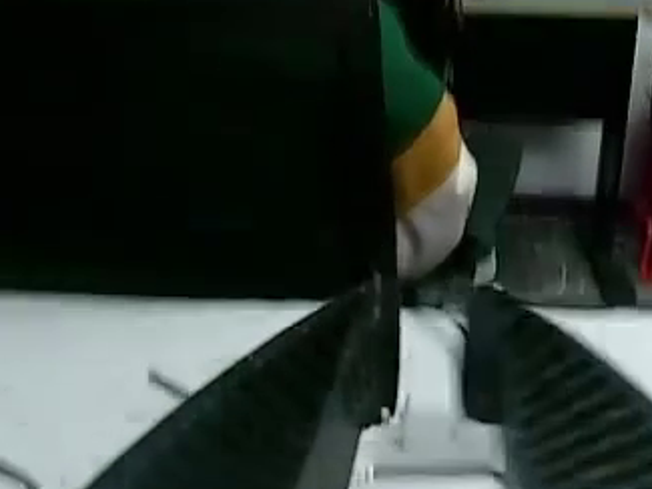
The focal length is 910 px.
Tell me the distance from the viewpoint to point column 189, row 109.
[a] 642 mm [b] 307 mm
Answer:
a
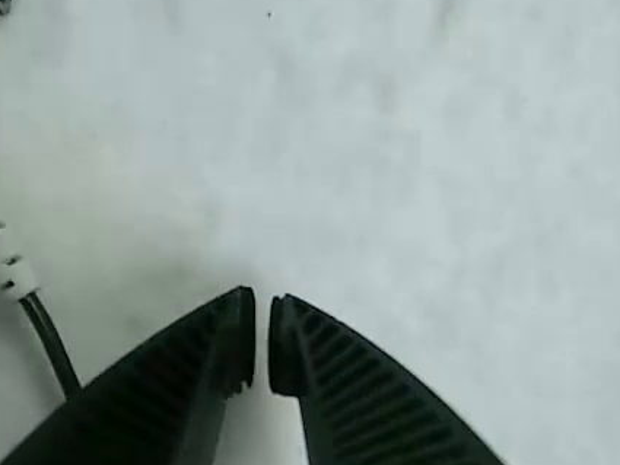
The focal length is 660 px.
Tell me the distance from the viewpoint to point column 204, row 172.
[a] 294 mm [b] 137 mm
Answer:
b
